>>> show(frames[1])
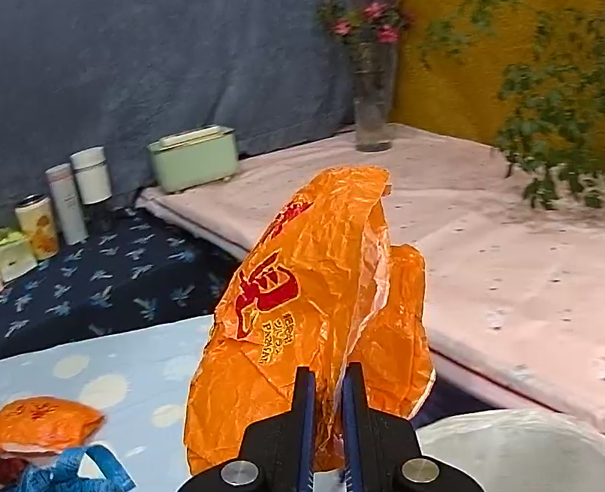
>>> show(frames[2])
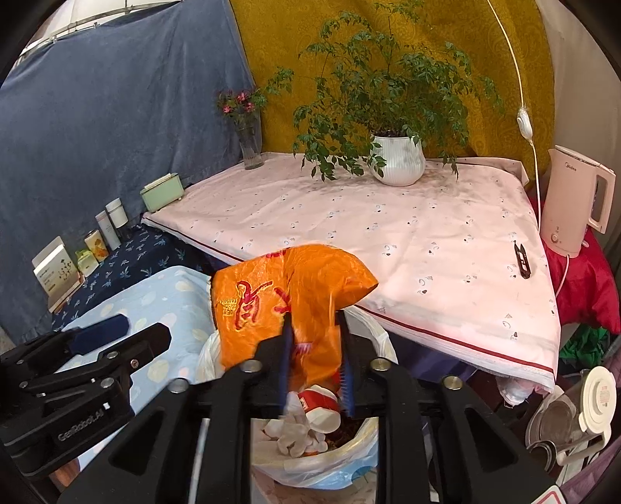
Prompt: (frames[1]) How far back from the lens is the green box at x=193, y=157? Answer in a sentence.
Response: I'd estimate 100 cm.

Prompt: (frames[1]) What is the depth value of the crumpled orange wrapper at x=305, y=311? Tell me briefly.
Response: 15 cm or so.

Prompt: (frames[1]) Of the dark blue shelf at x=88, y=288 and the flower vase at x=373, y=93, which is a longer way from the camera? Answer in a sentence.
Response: I'd go with the flower vase.

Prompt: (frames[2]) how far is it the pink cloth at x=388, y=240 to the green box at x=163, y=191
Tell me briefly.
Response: roughly 92 cm

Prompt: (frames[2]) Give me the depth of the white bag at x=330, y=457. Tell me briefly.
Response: About 17 cm.

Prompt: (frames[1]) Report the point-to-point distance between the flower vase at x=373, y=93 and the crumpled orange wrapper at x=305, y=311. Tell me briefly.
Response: Estimated: 110 cm.

